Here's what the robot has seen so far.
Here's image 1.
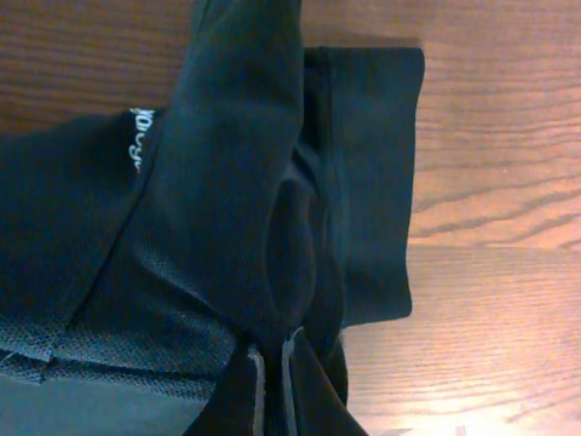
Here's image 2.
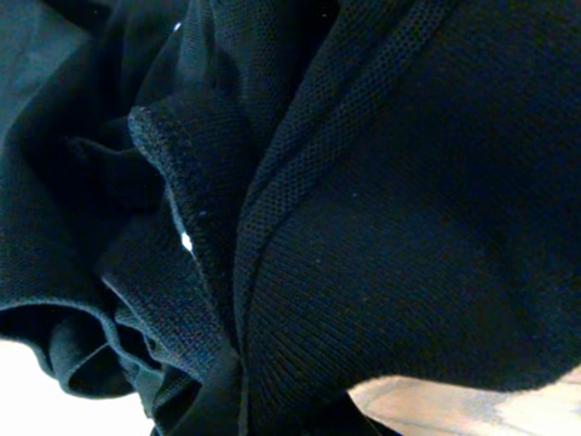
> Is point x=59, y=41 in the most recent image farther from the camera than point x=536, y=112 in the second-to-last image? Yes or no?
no
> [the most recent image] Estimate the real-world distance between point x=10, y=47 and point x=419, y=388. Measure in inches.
13.4
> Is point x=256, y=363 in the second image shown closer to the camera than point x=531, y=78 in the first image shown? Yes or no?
yes
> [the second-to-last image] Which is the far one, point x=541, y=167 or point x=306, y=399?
point x=541, y=167
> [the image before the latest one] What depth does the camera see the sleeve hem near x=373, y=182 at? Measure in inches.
10.8
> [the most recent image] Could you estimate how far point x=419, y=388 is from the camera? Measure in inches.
11.9
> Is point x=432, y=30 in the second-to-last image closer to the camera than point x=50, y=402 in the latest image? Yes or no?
yes
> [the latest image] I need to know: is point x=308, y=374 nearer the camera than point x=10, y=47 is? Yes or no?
yes
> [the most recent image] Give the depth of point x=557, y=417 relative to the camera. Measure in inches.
12.4
